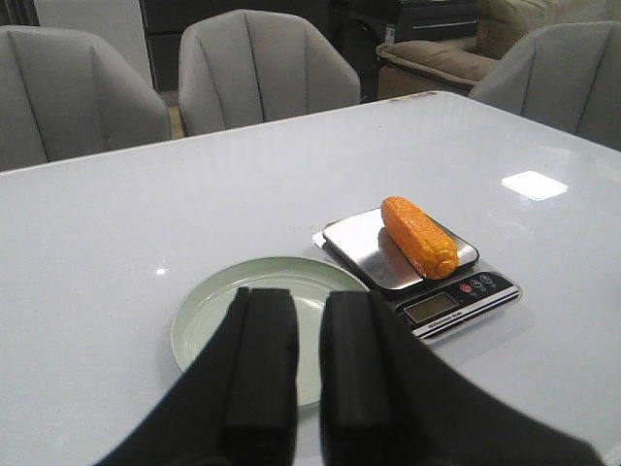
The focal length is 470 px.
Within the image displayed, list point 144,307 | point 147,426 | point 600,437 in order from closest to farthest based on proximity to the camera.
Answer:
point 147,426 < point 600,437 < point 144,307

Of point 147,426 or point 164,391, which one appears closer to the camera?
point 147,426

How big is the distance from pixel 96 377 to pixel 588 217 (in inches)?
25.10

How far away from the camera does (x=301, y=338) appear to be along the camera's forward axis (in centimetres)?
45.7

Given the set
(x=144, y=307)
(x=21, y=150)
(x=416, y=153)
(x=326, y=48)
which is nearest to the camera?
(x=144, y=307)

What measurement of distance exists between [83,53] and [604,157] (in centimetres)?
105.3

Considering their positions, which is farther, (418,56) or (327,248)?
(418,56)

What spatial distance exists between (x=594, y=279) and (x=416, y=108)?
60.6 centimetres

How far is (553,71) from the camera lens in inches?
44.47

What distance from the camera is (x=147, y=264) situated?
572 millimetres

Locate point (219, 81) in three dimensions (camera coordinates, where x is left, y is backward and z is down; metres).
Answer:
(0.229, -1.194, -0.326)

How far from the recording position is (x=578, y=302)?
516 millimetres

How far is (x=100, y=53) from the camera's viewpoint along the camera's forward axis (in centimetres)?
104.7

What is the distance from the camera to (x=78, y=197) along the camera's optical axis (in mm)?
713

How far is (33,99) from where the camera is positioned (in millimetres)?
1025

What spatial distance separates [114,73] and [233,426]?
1.11 meters

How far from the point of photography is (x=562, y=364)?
44.2 cm

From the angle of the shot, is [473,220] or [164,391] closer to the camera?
[164,391]

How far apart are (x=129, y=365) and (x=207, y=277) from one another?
11.0cm

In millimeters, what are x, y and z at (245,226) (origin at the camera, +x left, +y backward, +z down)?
(89, -643, 21)

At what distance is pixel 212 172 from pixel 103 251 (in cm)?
24.3

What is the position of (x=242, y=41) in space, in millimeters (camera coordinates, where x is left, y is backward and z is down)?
(178, -1228, -437)

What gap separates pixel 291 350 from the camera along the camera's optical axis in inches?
3.51
